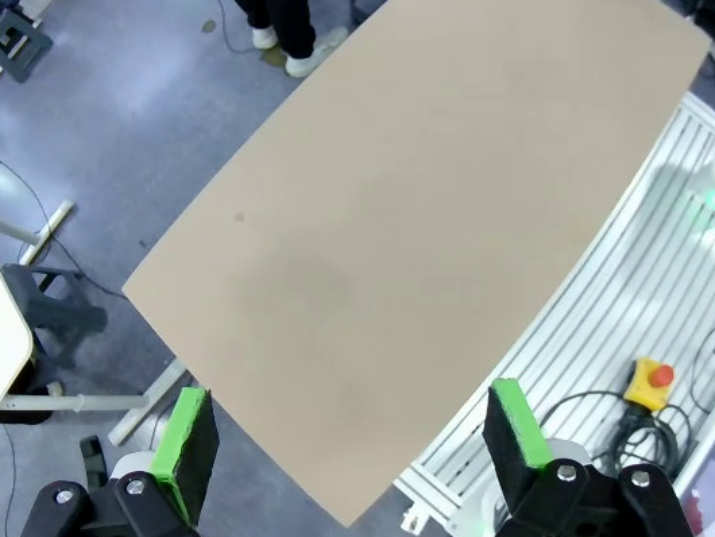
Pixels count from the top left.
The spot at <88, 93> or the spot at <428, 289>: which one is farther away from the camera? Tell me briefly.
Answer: The spot at <88, 93>, I'd say.
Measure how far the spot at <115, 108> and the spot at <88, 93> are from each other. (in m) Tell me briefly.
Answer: Around 0.27 metres.
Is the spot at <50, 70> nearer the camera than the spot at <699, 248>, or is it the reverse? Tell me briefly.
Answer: The spot at <699, 248>, it seems.
